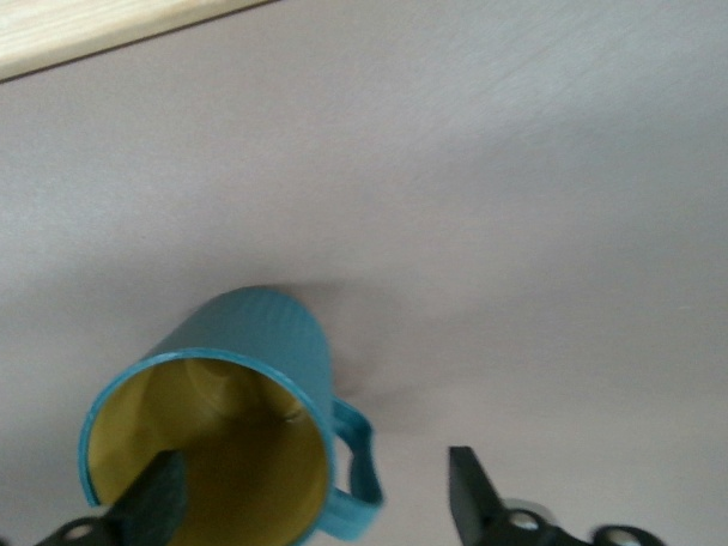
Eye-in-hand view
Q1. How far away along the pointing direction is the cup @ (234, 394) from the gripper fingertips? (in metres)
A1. around 0.063m

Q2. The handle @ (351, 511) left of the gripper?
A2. no

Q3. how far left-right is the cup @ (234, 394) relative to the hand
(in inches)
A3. 1.7in left

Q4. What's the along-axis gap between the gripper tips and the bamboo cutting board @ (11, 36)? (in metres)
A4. around 0.061m

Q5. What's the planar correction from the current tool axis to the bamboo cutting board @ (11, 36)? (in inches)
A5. 5.4in left and 6.5in up

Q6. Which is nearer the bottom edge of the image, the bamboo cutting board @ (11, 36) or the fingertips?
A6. the fingertips

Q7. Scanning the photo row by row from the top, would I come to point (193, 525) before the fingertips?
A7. no

